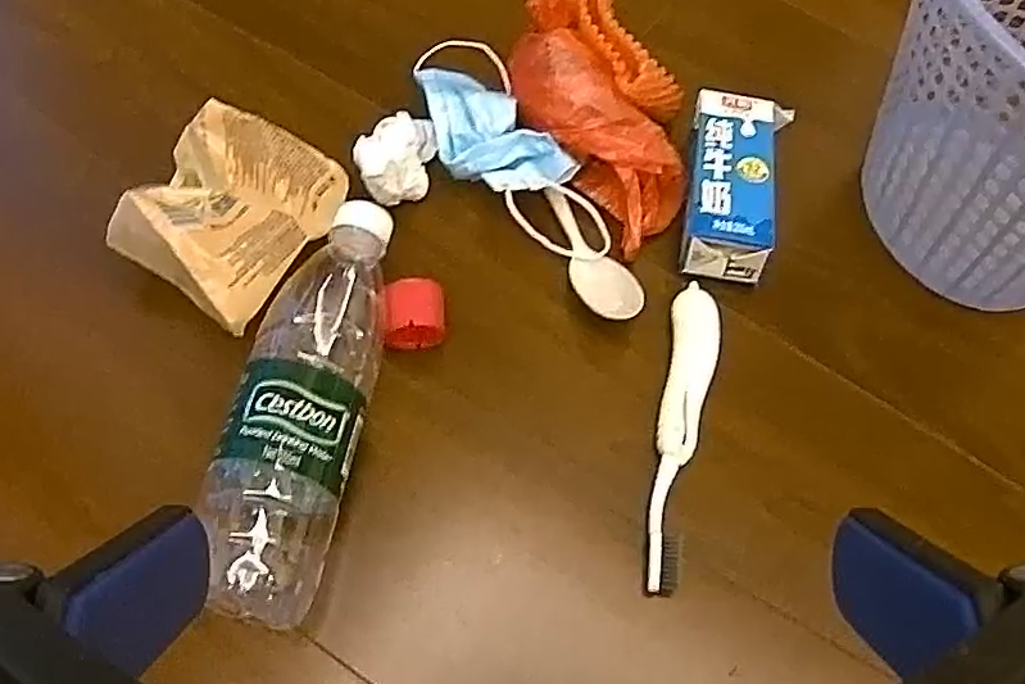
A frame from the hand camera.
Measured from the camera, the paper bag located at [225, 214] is 19.3in away.
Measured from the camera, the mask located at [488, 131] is 22.0in away.
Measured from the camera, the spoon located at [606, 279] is 21.2in away.
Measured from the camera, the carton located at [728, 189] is 21.6in away.
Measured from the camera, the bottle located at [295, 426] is 16.6in away.
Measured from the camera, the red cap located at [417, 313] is 19.6in away.
